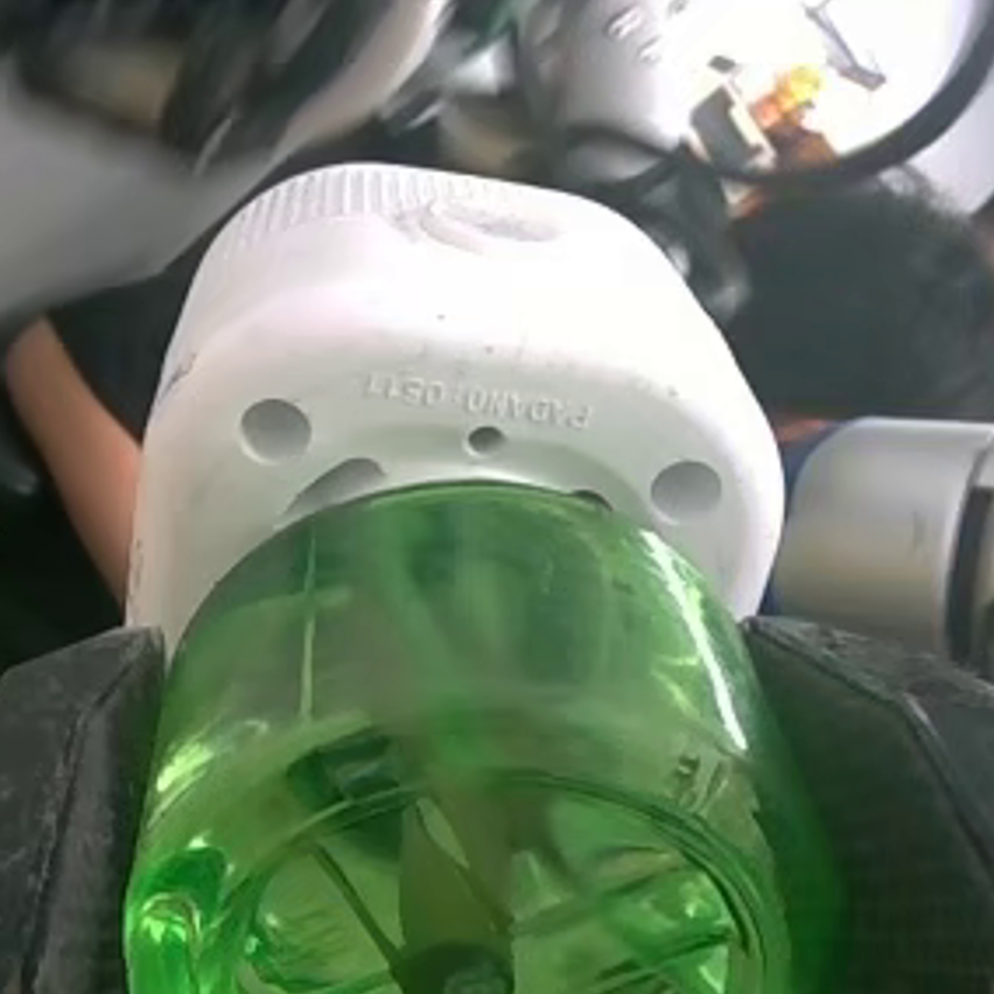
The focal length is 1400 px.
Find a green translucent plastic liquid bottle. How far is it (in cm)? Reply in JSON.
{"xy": [463, 936], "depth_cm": 8.4}
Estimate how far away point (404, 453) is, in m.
0.104
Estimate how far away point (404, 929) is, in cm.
8.4
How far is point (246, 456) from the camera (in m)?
0.105
